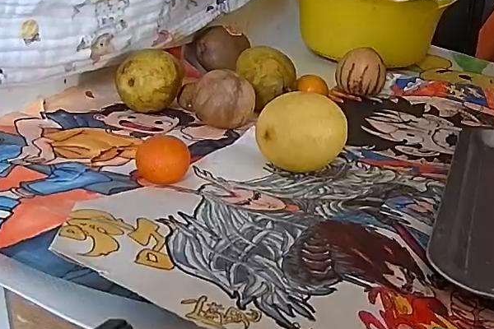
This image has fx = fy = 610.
Side to side, the width of the green-yellow fruit located at column 146, row 80 is about 2.1in.
By my estimate, the brown round fruit located at column 220, row 99 is 18.0in from the camera.
The vector from the green-yellow fruit located at column 146, row 80 to the brown round fruit located at column 220, row 99 has a length of 2.4in.
